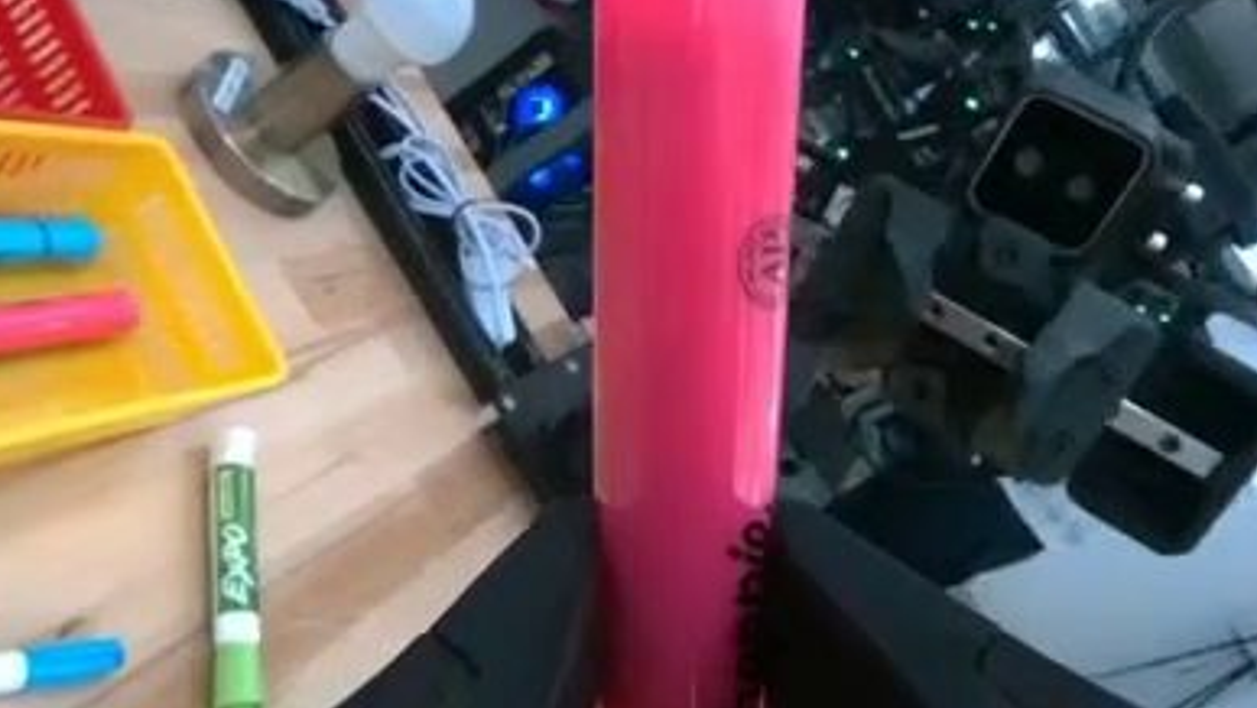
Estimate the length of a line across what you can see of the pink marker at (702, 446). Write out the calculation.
True size ≈ 1.6 cm
Opposite edges: (597, 446), (776, 446)
Size in the image = 776 − 597 = 179 px
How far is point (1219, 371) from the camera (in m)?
0.32
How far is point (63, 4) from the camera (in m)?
0.42
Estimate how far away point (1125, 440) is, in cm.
33.1
